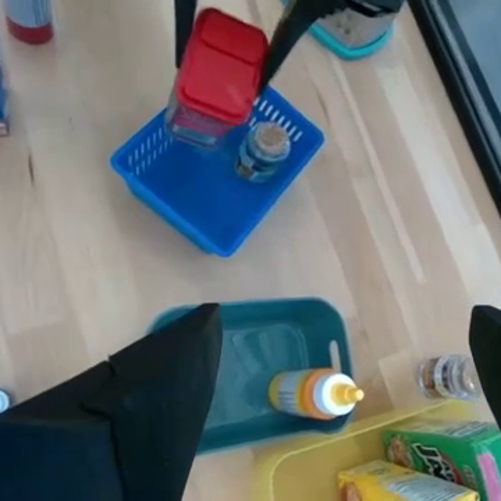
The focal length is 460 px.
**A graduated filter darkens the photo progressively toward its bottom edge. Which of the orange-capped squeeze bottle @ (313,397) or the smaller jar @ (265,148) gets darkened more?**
The orange-capped squeeze bottle.

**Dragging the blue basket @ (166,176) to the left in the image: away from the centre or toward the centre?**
Away from the centre.

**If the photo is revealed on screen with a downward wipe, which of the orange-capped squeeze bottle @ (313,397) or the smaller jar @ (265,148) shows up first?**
The smaller jar.

